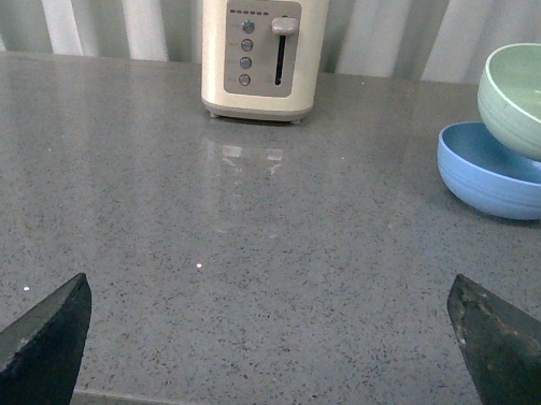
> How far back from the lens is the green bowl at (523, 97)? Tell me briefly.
Somewhere near 0.423 m.
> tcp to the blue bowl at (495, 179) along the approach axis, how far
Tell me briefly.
0.243 m along the approach axis.
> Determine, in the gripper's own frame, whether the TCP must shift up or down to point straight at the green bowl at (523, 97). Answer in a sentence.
The gripper should go down.
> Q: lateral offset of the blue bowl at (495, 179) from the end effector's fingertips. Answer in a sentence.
That's 0.220 m right.
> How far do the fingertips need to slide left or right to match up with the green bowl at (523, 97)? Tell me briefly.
Something like 0.288 m right.
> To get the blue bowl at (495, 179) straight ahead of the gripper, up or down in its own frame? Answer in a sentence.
You'd move down.
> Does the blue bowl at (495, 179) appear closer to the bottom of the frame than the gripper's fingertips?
No.
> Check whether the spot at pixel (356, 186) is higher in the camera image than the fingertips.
Yes.
